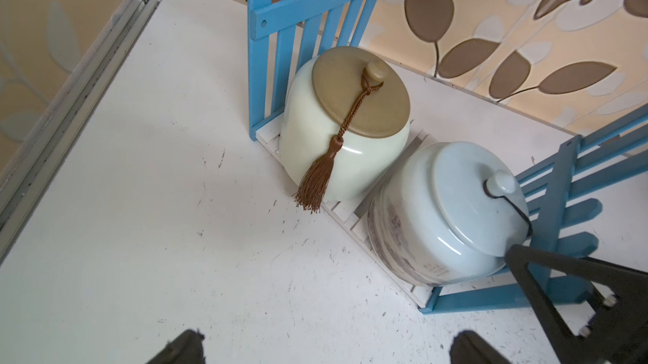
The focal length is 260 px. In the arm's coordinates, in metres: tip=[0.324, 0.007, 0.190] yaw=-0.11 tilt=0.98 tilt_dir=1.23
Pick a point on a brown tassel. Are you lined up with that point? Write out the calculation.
Brown tassel: pixel (319, 179)
Going straight down, the gripper lands at: (270, 340)
Error right in the image ≈ 0.023 m
Error up in the image ≈ 0.126 m
Image right, in the arm's axes = (cos(yaw), sin(yaw)) = (cos(-0.11), sin(-0.11)) = (0.994, -0.110)
Image up, in the arm's axes = (-sin(yaw), cos(yaw)) = (0.110, 0.994)
Move = error right × image right + error up × image up = 0.023 × (0.994, -0.110) + 0.126 × (0.110, 0.994) = (0.037, 0.123) m
Target = tip + move = (0.324, 0.007) + (0.037, 0.123) = (0.361, 0.130) m
Distance to move = √(0.037² + 0.123²) = 0.128 m
Lined up (within 0.02 m)? 0.128 ≥ 0.02, so no
